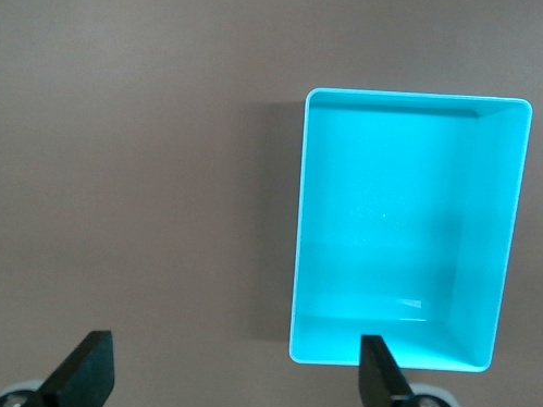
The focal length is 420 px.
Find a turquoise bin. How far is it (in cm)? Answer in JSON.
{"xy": [411, 175], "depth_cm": 55.6}
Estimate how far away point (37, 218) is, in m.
0.57
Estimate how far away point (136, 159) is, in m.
0.56
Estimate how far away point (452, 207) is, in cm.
56.3
